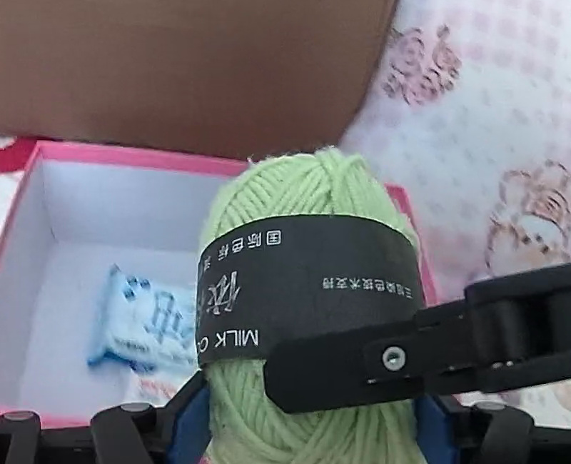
Tell which is farther away: pixel x=24, y=8 or pixel x=348, y=270.
Pixel x=24, y=8
Which is farther from the spot the photo was taken from, pixel x=568, y=444 or pixel x=106, y=118?
Pixel x=106, y=118
Which is nearer to the camera, would you say: pixel x=292, y=425 or pixel x=71, y=277?
Pixel x=292, y=425
